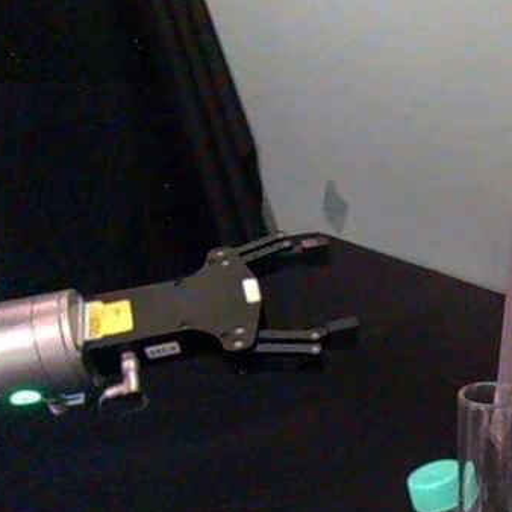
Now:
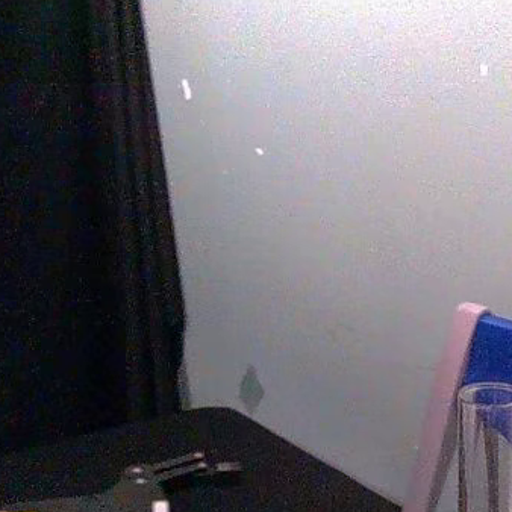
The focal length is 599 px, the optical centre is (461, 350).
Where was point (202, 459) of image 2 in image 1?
[285, 239]
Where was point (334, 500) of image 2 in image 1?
[435, 297]
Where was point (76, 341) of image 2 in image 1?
[158, 187]
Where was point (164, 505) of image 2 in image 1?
[254, 282]
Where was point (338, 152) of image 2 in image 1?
out of view
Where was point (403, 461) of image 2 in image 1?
[503, 244]
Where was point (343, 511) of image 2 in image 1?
[446, 305]
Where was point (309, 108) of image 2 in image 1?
out of view
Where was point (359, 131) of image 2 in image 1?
out of view
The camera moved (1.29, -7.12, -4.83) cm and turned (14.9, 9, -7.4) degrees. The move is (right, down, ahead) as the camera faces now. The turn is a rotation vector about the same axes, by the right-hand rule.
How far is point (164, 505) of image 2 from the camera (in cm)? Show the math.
Match in image 1: (254, 282)
Lens distortion: small
Without the rotation = (254, 282) rotated by (-14.9, -9, 7.4) degrees = (143, 405)
Shift in y = 405 - 505 = -100 px
Pixels from centre = 405 - 350 = 55 px
Depth = (focal length * move down - pixels from centre * move ahead) / shift = (599 * (-7.12) - 55 * (-4.83)) / (-100) = (-4264.88 - (-265.65)) / (-100) = -3999.23 / (-100) = 40.0 cm
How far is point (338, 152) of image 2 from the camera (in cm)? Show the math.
Match in image 1: out of view, so can't triangulate
Estimated depth ≈ 63.6 cm
